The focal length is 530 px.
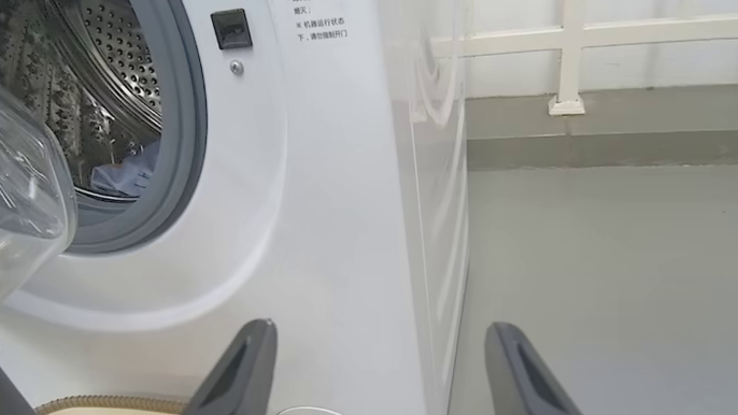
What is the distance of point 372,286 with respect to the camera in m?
0.370

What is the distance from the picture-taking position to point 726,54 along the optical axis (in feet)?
3.316

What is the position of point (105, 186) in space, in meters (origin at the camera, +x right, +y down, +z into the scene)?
(-0.252, -0.020, 0.500)

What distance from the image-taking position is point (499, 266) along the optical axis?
2.615ft

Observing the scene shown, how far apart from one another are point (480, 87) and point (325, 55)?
850 millimetres

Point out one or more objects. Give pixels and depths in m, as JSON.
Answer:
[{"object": "washing machine", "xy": [366, 186], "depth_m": 0.330}]

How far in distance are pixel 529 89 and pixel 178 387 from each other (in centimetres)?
87.4

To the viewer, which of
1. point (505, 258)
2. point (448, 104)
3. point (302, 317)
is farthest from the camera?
point (505, 258)

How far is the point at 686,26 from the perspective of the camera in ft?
3.063

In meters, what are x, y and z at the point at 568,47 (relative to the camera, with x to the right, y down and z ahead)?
(0.360, -0.287, 0.963)

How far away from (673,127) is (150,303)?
2.971 ft

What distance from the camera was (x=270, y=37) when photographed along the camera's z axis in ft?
1.028

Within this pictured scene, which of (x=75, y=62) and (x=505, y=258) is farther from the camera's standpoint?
(x=505, y=258)

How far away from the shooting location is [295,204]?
350mm

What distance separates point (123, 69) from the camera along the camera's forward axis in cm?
65.8

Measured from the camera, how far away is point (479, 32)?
1.026 m

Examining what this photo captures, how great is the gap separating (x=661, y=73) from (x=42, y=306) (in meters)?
1.118

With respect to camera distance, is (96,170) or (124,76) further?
(124,76)
